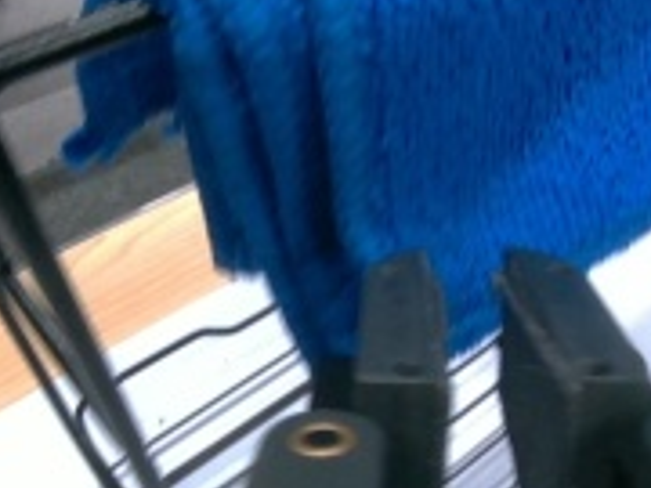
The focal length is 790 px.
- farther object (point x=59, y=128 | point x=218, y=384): Point x=59, y=128
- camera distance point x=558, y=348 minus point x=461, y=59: -1.7 inches
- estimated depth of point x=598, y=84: 5.3 inches
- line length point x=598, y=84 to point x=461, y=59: 1.2 inches
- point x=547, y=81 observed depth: 5.1 inches
